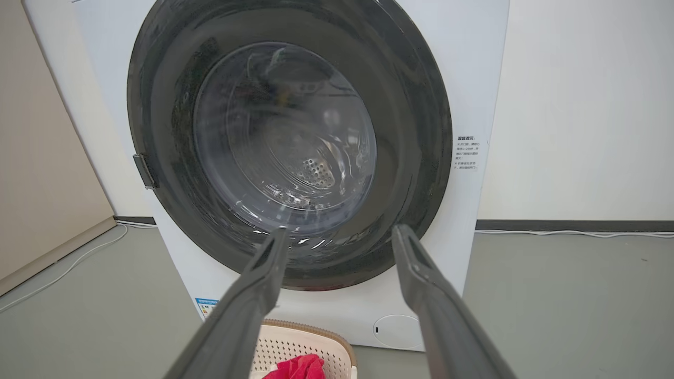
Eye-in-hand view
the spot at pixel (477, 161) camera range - 363 mm
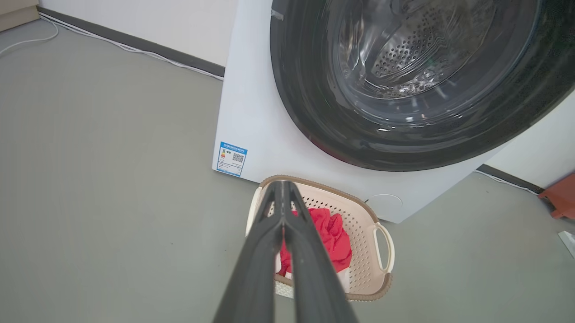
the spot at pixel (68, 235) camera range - 420 mm
